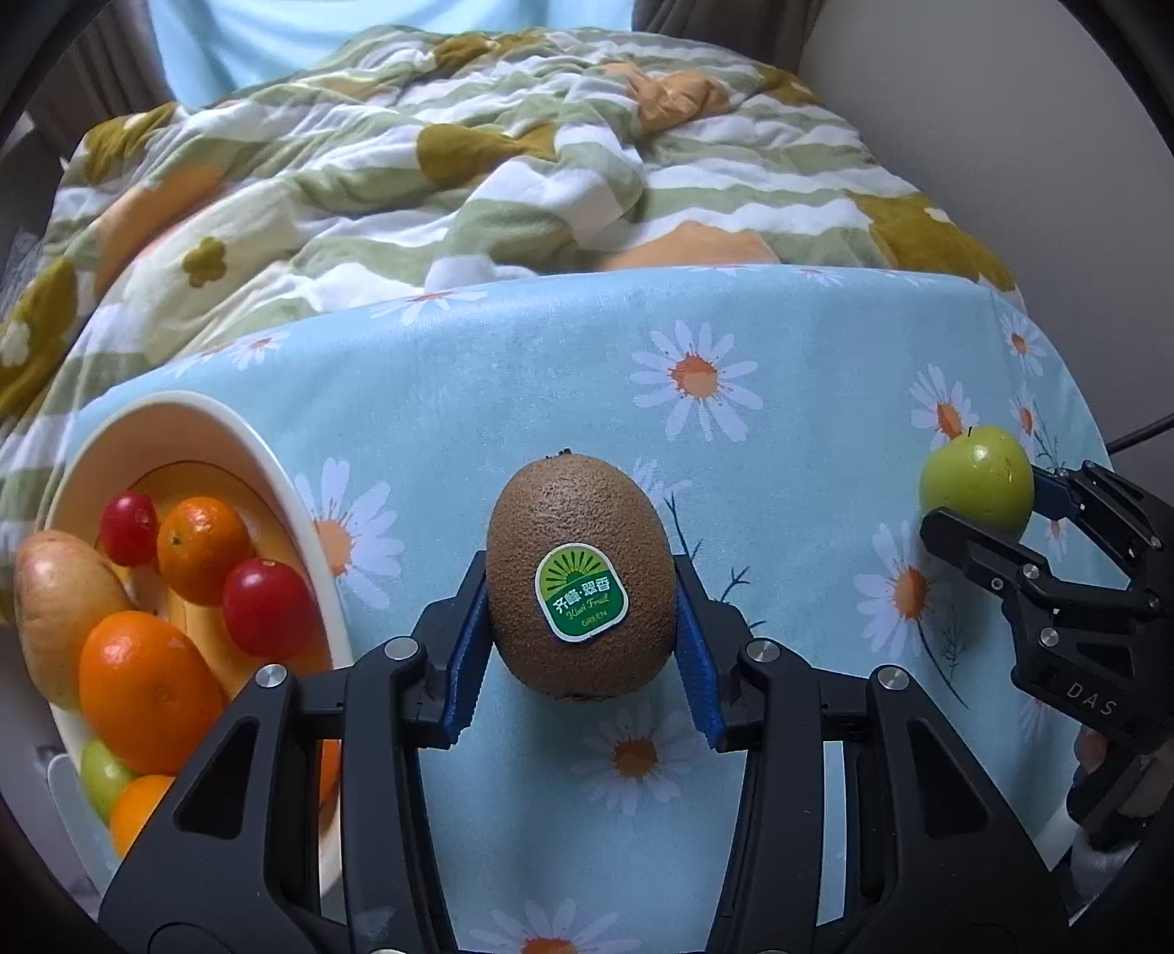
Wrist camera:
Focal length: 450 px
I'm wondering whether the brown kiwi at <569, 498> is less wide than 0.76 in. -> No.
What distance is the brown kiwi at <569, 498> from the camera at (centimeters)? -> Somewhere near 10.5 cm.
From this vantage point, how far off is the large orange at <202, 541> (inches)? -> It's about 4.0 in away.
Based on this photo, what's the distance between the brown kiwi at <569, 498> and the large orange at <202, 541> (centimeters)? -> About 11.7 cm.
